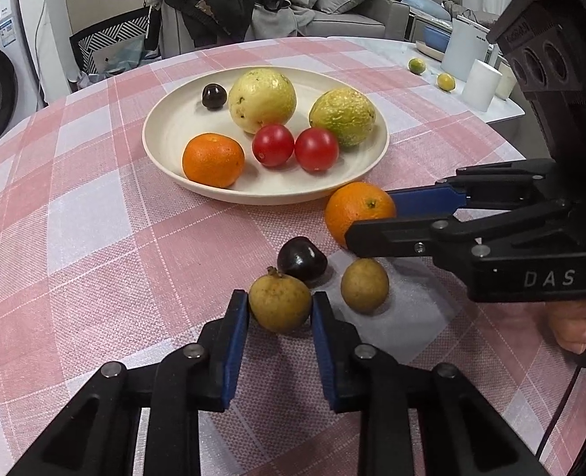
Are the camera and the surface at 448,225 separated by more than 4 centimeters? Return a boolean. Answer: true
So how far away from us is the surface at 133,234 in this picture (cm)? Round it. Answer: 15
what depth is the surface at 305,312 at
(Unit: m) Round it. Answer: 0.11
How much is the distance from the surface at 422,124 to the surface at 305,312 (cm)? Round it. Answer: 26
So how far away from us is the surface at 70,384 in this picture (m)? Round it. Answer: 0.09
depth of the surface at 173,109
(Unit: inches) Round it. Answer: 8
